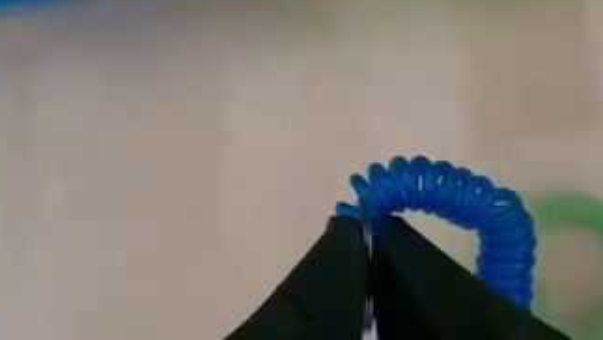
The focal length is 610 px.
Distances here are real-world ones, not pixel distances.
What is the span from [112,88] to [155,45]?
0.088ft

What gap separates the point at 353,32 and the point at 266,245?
9.0 cm

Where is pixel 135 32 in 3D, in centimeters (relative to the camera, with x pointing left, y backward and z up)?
(7.4, -26.7, 6.1)

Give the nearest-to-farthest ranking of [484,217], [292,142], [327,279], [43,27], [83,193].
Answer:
1. [327,279]
2. [484,217]
3. [292,142]
4. [83,193]
5. [43,27]

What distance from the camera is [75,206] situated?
0.261 meters

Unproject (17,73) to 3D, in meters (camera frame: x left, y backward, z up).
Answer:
(0.132, -0.281, 0.045)

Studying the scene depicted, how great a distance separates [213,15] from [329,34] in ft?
0.173

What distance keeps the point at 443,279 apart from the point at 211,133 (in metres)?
0.180

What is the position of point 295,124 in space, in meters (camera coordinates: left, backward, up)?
(0.002, -0.239, 0.018)

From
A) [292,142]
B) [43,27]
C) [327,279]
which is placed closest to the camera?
[327,279]

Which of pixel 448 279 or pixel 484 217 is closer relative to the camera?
pixel 448 279

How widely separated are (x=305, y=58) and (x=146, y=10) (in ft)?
0.260

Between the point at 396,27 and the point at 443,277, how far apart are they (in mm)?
169

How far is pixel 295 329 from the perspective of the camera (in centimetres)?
6.6

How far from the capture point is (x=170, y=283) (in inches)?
9.56

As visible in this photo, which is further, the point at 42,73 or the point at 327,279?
the point at 42,73

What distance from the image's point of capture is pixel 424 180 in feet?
0.363

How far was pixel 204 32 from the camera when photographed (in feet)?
0.844

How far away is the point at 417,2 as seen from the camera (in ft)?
0.765

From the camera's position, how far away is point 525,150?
21.4 centimetres

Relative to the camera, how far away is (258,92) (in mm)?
246

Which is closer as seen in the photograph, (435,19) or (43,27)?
(435,19)

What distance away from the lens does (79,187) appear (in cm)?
26.2
